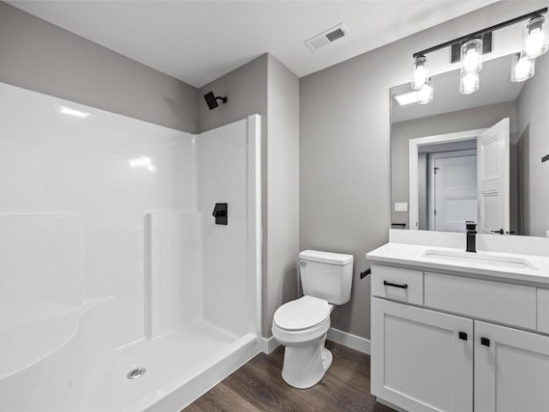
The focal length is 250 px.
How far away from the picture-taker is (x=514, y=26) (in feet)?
4.54

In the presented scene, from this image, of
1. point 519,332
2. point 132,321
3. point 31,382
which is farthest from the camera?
point 132,321

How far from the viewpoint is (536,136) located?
4.37 feet

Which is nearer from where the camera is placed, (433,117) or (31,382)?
(31,382)

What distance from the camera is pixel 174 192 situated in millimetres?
2271

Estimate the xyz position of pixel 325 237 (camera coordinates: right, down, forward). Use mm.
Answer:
(439, 272, 2117)

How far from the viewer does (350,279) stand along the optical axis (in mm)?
1903

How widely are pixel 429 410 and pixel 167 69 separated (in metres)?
2.91

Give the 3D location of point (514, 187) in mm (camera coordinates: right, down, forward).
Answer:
(1392, -106, 1400)

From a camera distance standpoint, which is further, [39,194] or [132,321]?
[132,321]

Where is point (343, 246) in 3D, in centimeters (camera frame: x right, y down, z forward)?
(57, 33, 202)

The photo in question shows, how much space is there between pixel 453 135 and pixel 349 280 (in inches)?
48.2

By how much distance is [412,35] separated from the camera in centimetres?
170

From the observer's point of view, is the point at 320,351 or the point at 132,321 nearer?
the point at 320,351

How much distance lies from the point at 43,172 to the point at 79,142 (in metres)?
0.28

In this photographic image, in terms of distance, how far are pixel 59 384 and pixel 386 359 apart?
67.9 inches

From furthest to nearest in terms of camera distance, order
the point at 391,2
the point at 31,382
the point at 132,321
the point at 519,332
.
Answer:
the point at 132,321 > the point at 391,2 > the point at 31,382 > the point at 519,332

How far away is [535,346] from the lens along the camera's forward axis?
3.17ft

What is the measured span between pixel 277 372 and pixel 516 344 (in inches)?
53.1

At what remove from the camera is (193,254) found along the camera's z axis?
2.36 metres

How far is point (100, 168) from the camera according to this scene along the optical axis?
184cm

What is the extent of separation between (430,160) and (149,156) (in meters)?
2.15

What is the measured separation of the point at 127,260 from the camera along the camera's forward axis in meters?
1.97
